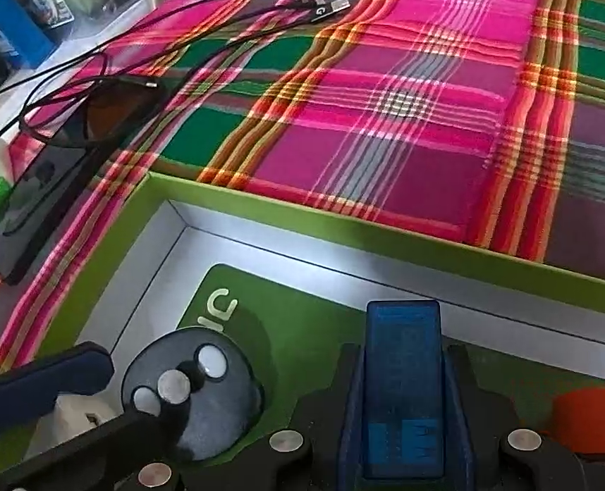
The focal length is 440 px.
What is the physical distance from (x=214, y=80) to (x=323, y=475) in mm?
247

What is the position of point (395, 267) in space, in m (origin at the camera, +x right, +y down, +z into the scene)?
(0.028, 0.007, 0.132)

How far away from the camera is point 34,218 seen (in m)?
0.23

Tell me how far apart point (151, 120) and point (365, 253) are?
19.0cm

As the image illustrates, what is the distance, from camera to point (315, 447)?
80mm

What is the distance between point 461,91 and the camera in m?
0.19

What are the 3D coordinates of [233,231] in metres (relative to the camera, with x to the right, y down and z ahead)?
(-0.027, -0.005, 0.169)

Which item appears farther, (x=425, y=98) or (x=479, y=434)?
(x=425, y=98)

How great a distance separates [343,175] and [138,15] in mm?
398

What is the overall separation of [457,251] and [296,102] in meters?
0.14

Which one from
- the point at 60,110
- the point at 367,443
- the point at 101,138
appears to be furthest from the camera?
the point at 60,110

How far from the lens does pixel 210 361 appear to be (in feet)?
0.42

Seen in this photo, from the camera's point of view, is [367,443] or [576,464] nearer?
[576,464]

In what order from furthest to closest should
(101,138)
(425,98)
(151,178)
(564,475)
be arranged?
(101,138), (425,98), (151,178), (564,475)

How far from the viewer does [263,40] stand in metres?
0.28

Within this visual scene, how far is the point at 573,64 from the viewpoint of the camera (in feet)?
0.62

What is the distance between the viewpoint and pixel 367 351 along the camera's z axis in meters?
0.12

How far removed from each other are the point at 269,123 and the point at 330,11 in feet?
0.40

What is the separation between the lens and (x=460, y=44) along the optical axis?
0.22 m

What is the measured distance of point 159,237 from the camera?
178 mm

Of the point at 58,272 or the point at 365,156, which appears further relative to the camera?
the point at 58,272

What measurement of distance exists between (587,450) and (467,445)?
3.4 centimetres

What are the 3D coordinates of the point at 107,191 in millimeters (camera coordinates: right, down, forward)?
(-113, -30, 229)
